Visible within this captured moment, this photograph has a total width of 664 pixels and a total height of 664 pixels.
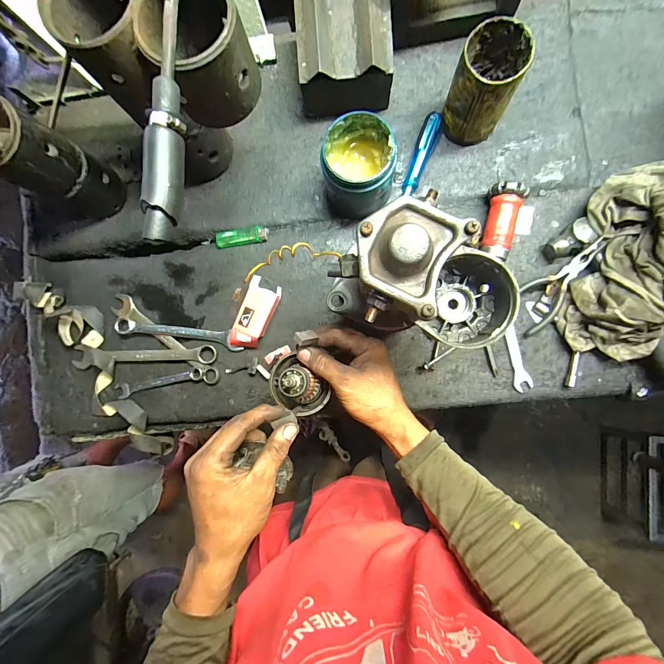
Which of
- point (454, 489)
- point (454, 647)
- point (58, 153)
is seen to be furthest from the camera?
point (58, 153)

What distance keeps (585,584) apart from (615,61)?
65.4cm

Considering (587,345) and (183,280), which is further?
(183,280)

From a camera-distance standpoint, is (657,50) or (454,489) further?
(657,50)

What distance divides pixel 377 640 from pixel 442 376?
316mm

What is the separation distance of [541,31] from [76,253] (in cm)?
77.4

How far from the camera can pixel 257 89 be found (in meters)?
0.345

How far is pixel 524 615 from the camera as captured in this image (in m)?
0.269

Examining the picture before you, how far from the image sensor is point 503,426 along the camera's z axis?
1.302 m

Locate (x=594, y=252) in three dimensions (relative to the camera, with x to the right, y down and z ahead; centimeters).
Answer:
(34.2, -10.3, 44.0)

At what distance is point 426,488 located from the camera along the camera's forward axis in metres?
0.324

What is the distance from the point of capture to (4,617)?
449 millimetres

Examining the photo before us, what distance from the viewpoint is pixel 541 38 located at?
1.593 ft

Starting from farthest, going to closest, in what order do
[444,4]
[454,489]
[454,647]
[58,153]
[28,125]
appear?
[444,4]
[58,153]
[28,125]
[454,489]
[454,647]

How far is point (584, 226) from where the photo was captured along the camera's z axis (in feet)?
1.424

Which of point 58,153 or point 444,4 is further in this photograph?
point 444,4

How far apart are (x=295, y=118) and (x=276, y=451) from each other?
0.477m

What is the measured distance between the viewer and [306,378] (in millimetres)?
351

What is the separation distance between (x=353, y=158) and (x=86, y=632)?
1629mm

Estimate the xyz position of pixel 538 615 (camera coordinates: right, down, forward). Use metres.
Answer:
(0.163, 0.224, 0.263)

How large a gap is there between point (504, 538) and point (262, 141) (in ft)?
1.899

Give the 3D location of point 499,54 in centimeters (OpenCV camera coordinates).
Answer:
(20.6, -34.1, 42.0)

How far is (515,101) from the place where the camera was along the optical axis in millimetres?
485
